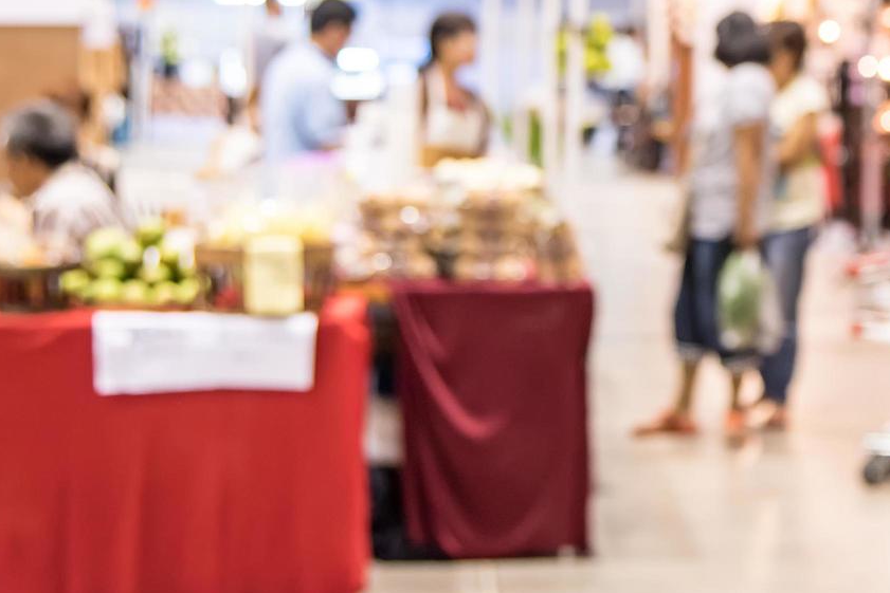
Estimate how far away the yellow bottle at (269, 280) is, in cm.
877.9
